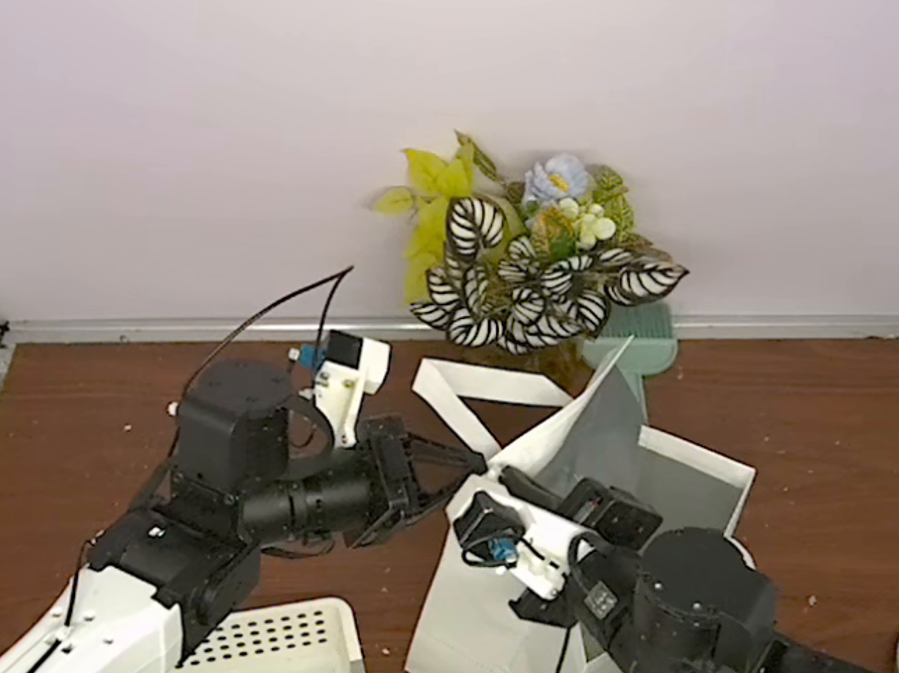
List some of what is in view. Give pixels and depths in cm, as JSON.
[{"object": "artificial potted plant", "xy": [535, 262], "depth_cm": 94.7}]
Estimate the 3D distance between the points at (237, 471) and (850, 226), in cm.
84.7
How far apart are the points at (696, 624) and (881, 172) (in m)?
0.767
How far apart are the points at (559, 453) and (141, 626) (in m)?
0.364
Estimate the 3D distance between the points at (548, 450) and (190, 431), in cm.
29.6
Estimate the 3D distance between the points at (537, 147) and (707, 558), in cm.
65.1
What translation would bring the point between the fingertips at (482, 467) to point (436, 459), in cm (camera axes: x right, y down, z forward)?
-3.4, -0.7, -1.4
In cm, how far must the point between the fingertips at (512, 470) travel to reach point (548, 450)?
6.2
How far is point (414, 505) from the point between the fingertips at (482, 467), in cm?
7.8
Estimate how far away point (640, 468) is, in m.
0.847
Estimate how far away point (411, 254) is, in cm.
104.8
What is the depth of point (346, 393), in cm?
70.9
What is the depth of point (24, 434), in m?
1.160
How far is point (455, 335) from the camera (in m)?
0.936
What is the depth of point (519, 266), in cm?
93.6
